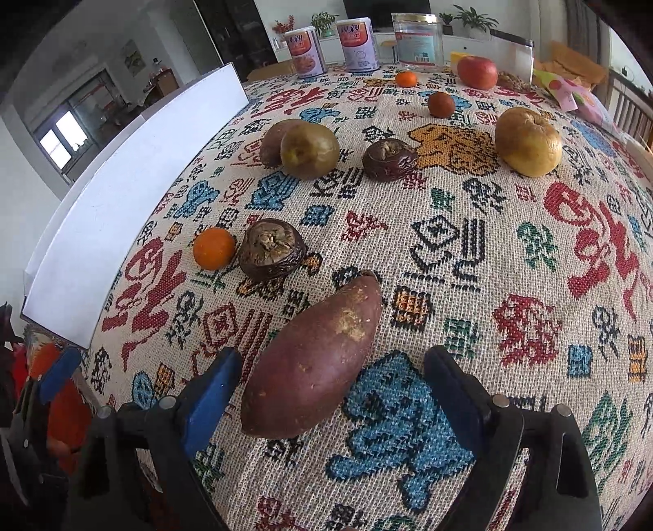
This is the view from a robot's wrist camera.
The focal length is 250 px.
Query: Along the viewing direction, how far away is the patterned tablecloth located at (449, 253)?
Result: Approximately 13.9 centimeters.
Query: Figure out whether the spot at (150, 112) or the spot at (431, 267) is nearer the camera.
Result: The spot at (431, 267).
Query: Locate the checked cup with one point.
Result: Not visible.
Query: Find a dark wrinkled fruit and give the pixel.
Result: (272, 249)
Query: Range to the greenish fruit located at (310, 150)?
Result: Approximately 17.0 centimeters.
Query: What's the depth to the reddish-brown sweet potato?
Result: Approximately 9.5 centimeters.
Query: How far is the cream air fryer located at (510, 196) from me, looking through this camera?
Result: Not in view.
